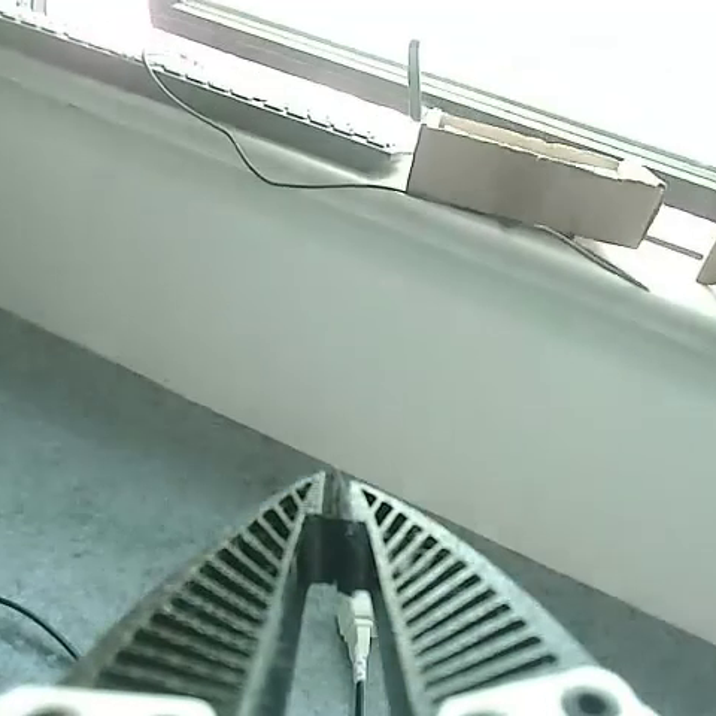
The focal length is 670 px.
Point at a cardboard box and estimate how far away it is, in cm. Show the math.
Position in the image: (528, 178)
Edges: (415, 151), (657, 212)
Size in the image = √((657 − 415)² + (212 − 151)²) = 250 px
Real size ≈ 17.0 cm
Distance from the camera = focal length × real size / size in the image = 670 × 17.0 / 250 = 45.6 cm
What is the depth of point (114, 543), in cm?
46.2
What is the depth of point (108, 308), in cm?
66.1
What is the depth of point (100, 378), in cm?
62.0
